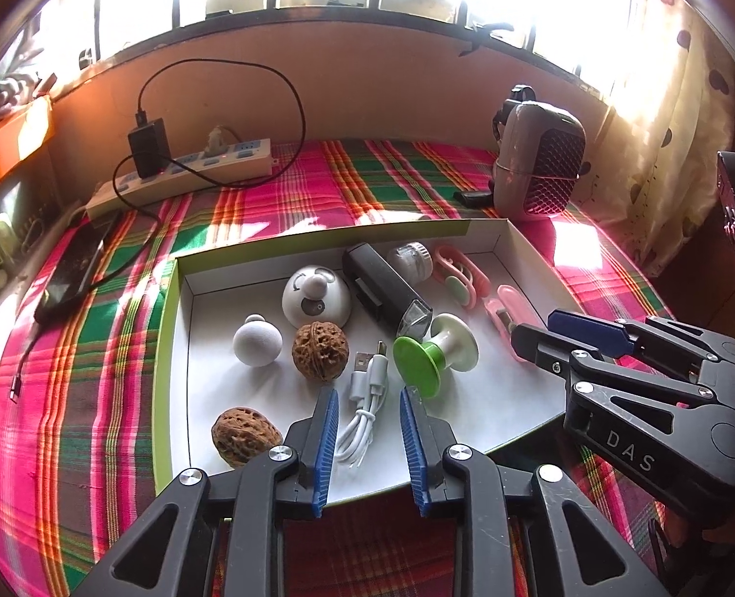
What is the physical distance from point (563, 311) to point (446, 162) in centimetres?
31.0

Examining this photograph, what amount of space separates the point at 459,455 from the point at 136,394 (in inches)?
6.79

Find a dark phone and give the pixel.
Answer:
(73,275)

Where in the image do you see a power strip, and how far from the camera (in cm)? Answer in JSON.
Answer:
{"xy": [183, 176], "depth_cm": 27.1}

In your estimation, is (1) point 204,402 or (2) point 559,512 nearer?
(2) point 559,512

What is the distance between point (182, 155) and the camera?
349 mm

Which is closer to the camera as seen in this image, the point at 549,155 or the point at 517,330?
the point at 517,330

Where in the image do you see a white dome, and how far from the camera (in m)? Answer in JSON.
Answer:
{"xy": [317, 297], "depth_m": 0.161}

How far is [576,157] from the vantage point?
23.7 centimetres

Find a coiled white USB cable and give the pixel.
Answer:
(363, 412)

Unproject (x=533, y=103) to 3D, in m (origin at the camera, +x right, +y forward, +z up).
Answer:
(0.153, 0.204, 0.185)

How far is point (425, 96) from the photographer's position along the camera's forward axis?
0.38 m

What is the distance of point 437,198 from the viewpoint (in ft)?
0.99

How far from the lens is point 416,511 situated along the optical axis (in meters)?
0.11

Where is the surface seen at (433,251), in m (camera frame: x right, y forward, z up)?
(0.048, 0.213, 0.035)

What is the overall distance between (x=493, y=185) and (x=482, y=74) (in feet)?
0.84

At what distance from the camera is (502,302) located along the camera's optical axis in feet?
0.55

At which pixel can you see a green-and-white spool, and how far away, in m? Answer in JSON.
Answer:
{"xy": [434, 356], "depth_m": 0.136}

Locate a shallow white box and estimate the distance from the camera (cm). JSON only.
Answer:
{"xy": [166, 329], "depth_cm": 12.7}

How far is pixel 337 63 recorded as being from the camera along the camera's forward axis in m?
0.33

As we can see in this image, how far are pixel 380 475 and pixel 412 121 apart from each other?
473 mm

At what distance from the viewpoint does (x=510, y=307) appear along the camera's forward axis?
165 mm

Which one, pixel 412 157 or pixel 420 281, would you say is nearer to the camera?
pixel 420 281
